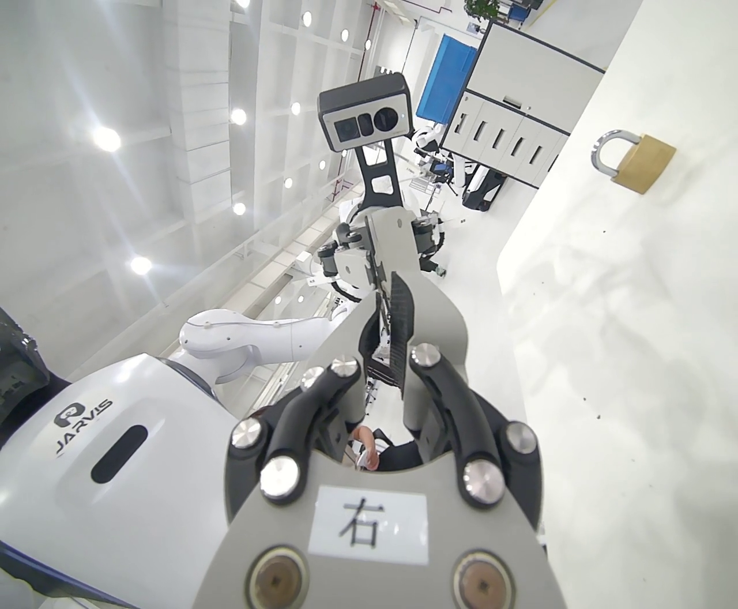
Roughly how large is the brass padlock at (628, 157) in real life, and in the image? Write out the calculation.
Real size ~ 6.4 cm
Edges: (596, 142), (661, 173)
Size in pixels = sqrt((661 - 596)**2 + (173 - 142)**2) = 72 px
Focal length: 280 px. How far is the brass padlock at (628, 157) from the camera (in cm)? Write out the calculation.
Distance = focal length * real size / size in pixels = 280 * 6.4 / 72 = 24.9 cm
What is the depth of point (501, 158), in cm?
154.8
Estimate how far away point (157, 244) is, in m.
3.91
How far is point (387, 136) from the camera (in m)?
0.21
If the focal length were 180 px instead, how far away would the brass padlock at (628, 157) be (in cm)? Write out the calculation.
Distance = focal length * real size / size in pixels = 180 * 6.4 / 72 = 16.0 cm
